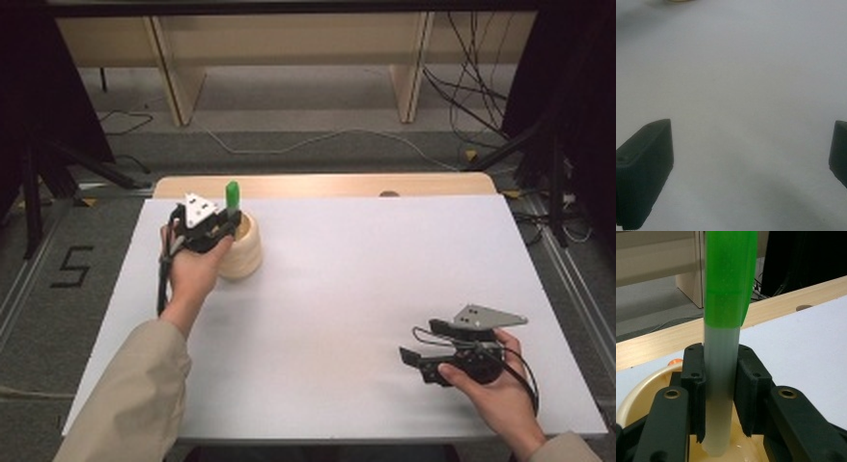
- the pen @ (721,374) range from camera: 88 mm
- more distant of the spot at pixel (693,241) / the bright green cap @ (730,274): the spot at pixel (693,241)
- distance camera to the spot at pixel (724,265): 68 mm
